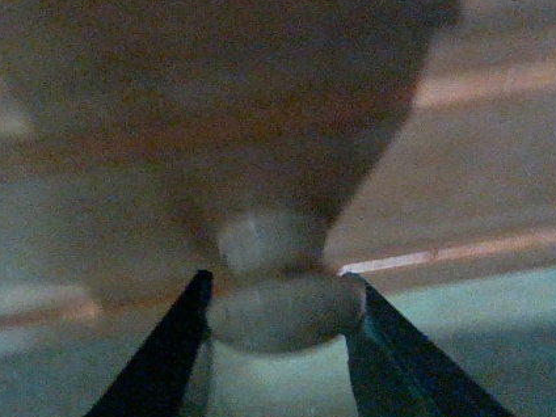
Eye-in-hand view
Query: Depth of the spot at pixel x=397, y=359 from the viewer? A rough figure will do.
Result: roughly 8 cm
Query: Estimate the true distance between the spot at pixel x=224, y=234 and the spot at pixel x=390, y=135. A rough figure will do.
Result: roughly 3 cm
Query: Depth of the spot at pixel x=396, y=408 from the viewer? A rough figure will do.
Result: roughly 8 cm
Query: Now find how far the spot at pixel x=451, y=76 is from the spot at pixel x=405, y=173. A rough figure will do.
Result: roughly 2 cm
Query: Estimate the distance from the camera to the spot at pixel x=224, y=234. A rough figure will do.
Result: roughly 9 cm
